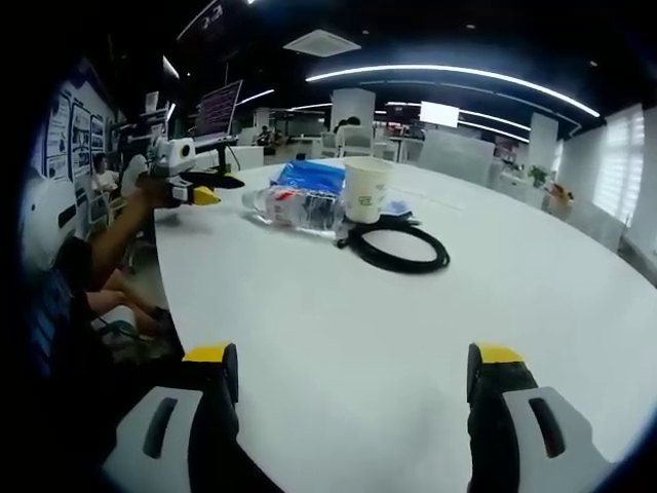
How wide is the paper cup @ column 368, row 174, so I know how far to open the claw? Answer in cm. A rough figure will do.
6 cm.
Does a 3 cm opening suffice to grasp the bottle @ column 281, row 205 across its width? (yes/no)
No.
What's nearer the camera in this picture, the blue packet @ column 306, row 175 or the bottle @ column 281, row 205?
The bottle.
